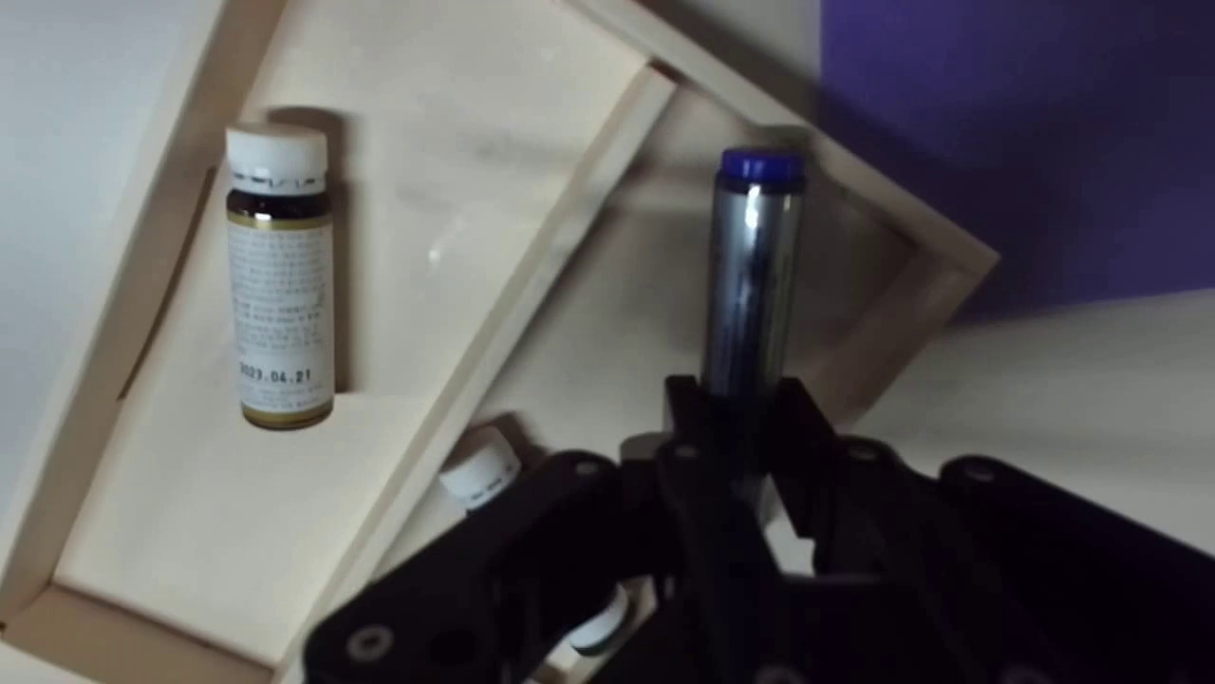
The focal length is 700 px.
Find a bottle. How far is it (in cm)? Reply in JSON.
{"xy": [280, 224], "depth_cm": 16.5}
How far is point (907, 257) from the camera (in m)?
0.191
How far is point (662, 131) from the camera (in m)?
0.177
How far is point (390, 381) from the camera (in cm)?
20.5
